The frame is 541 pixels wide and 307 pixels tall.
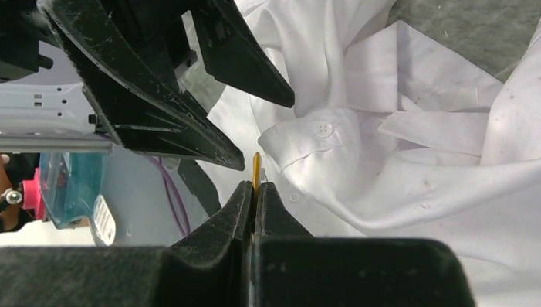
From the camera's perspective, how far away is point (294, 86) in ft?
0.871

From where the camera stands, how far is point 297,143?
20.7cm

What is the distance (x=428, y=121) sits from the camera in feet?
0.775

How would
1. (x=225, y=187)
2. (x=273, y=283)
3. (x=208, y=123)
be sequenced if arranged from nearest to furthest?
1. (x=273, y=283)
2. (x=208, y=123)
3. (x=225, y=187)

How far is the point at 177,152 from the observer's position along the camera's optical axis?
0.208 metres

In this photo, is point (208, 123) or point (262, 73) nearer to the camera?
point (208, 123)

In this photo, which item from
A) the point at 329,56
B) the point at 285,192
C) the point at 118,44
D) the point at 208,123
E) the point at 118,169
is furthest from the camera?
the point at 118,169

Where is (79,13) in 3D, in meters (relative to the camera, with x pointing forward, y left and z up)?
(0.146, 0.084, 0.062)

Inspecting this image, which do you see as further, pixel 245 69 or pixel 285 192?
pixel 285 192

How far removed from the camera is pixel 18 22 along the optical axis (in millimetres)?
217

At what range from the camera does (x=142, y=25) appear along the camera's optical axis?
0.189 metres

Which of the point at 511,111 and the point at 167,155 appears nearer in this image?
the point at 511,111

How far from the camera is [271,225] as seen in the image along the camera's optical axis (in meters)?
0.091

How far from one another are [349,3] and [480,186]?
0.199 m

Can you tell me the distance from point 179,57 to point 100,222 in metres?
0.750

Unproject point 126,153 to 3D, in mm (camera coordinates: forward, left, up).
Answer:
(772, 333, 0)

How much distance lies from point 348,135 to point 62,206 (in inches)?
36.73

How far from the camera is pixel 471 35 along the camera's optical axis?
0.264 meters

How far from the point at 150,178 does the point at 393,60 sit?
0.542 m

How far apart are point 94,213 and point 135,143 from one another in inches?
31.51

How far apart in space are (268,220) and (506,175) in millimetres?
116

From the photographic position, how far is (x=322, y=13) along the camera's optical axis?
304mm

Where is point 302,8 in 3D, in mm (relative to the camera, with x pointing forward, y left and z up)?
(314, -31, 138)
